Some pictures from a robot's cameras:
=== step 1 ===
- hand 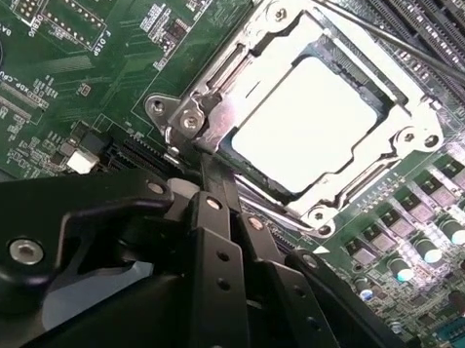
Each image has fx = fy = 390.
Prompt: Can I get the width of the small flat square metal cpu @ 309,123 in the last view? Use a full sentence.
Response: The true width of the small flat square metal cpu @ 309,123 in the last view is 44 mm.

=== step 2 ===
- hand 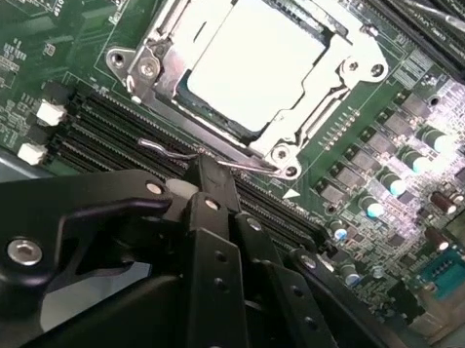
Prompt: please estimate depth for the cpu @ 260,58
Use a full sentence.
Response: In camera coordinates, the cpu @ 260,58 has a depth of 155 mm.

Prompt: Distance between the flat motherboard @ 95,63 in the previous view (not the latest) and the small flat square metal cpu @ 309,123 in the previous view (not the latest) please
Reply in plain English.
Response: Straight-line distance, the flat motherboard @ 95,63 in the previous view (not the latest) to the small flat square metal cpu @ 309,123 in the previous view (not the latest): 83 mm.

